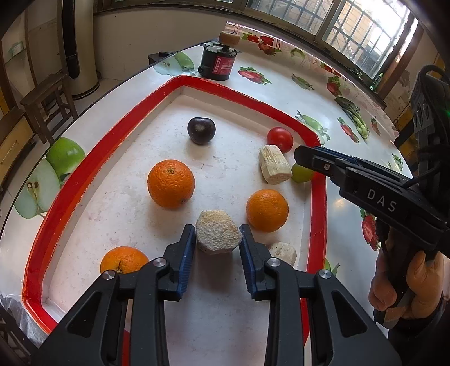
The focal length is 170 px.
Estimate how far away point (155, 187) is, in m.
0.115
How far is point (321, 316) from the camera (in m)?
0.044
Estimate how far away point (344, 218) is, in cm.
18.0
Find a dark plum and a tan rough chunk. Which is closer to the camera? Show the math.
Dark plum: pixel (201, 131), depth ≈ 16.2 cm
Tan rough chunk: pixel (218, 232), depth ≈ 10.4 cm
Comparison: 10.4 < 16.2
Closer to the camera: tan rough chunk
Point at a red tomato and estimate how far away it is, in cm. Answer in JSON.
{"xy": [280, 139], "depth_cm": 17.8}
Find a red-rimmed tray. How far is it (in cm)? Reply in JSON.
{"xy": [84, 180], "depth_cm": 11.1}
